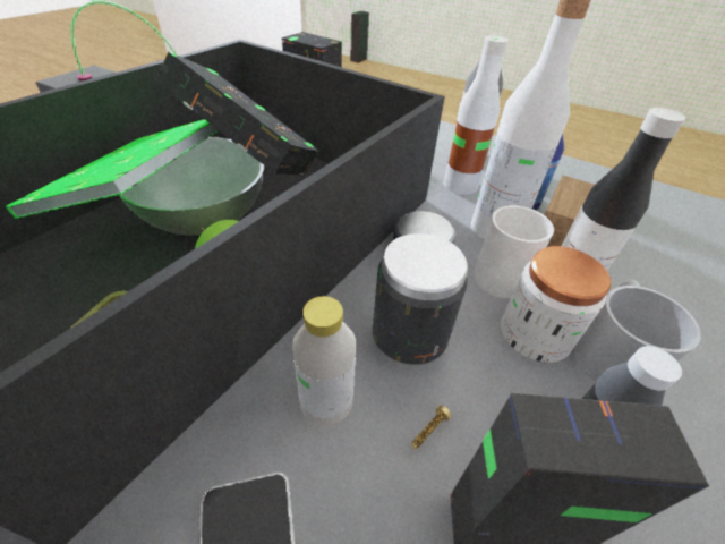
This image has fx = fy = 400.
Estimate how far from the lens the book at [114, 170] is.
41.4 cm
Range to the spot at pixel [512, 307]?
43.9 cm
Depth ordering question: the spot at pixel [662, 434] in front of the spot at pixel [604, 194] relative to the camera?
yes
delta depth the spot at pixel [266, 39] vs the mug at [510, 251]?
119.0 cm
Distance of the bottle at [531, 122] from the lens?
46.9 cm
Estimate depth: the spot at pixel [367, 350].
44.7 cm
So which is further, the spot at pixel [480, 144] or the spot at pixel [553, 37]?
the spot at pixel [480, 144]
